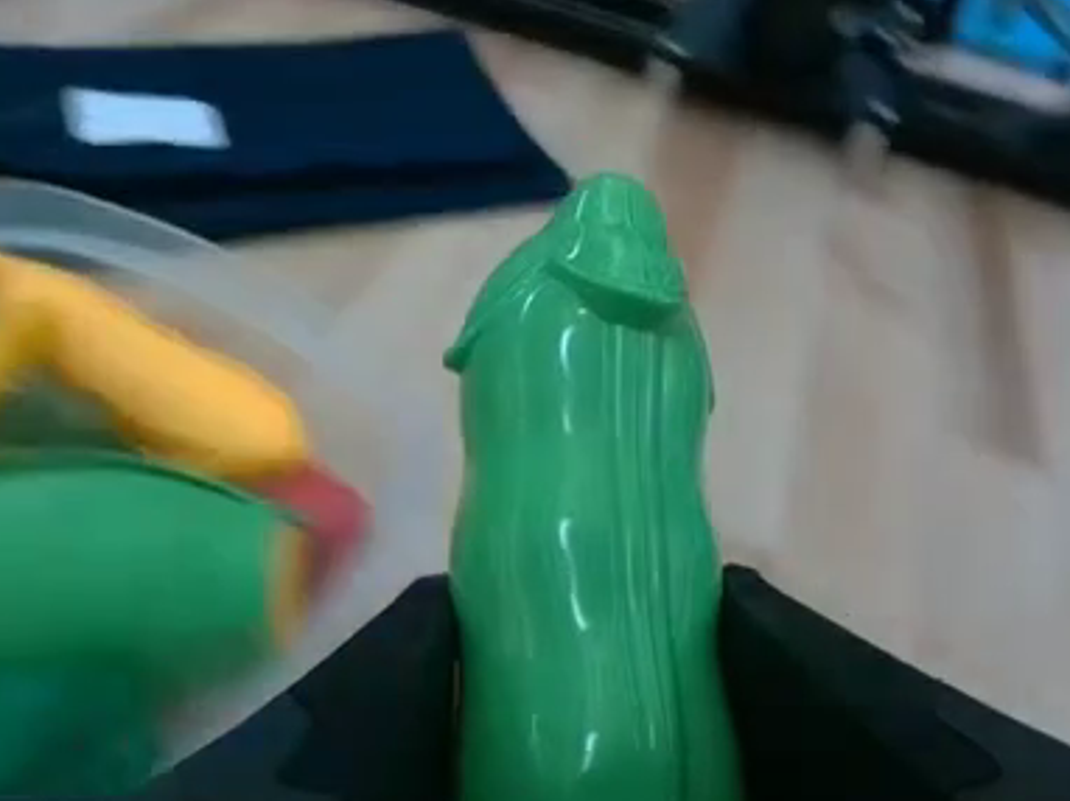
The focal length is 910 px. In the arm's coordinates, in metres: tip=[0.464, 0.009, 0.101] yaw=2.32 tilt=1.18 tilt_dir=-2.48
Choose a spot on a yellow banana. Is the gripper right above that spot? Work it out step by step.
Yellow banana: pixel (138, 365)
Spot straight below the gripper: (580, 616)
Error right in the image ≈ -0.085 m
Error up in the image ≈ 0.105 m
Image right, in the arm's axes = (cos(yaw), sin(yaw)) = (cos(2.32), sin(2.32)) = (-0.681, 0.732)
Image up, in the arm's axes = (-sin(yaw), cos(yaw)) = (-0.732, -0.681)
Move = error right × image right + error up × image up = -0.085 × (-0.681, 0.732) + 0.105 × (-0.732, -0.681) = (-0.019, -0.134) m
New position = tip + move = (0.464, 0.009) + (-0.019, -0.134) = (0.445, -0.125) m
Length of the move = √((-0.019)² + (-0.134)²) = 0.135 m
Lined up (within 0.02 m)? 0.135 ≥ 0.02, so no
